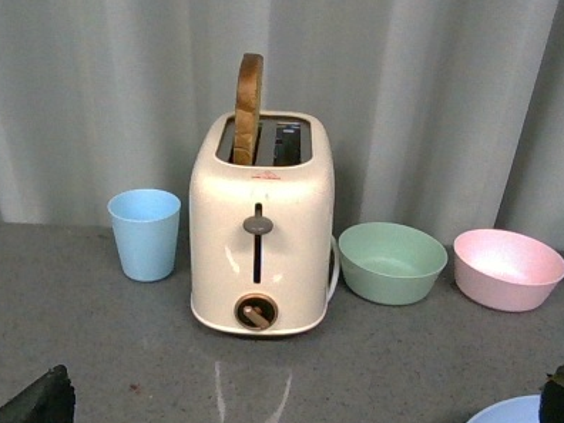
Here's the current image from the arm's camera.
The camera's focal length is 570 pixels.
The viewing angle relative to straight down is 65°.
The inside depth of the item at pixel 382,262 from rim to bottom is 3.8 cm.
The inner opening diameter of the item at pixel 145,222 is 7.7 cm.
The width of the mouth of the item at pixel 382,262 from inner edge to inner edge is 12.5 cm.
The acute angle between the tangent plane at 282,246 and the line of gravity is 1°.
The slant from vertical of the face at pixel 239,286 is 2°.
